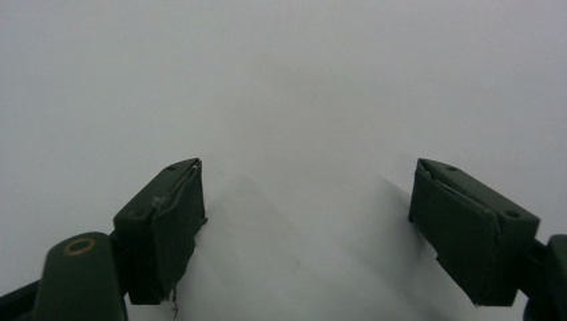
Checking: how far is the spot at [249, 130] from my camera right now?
4.9 in
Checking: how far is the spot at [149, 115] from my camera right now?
5.0 in
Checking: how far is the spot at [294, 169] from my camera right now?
4.6 in
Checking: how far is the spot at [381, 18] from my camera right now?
6.4 in
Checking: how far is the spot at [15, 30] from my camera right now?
6.2 in
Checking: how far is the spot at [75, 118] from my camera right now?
5.0 in
